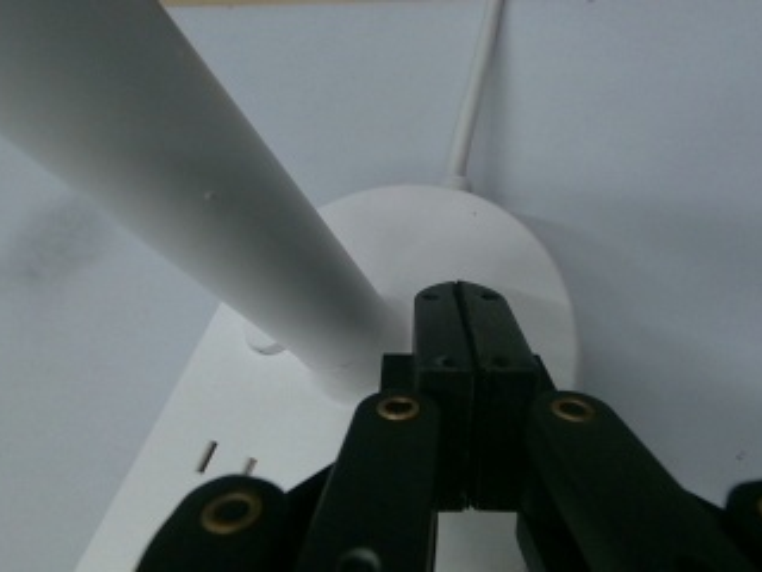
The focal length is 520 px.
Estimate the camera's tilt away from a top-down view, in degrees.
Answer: 34 deg
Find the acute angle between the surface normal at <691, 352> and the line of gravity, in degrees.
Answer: 0 deg
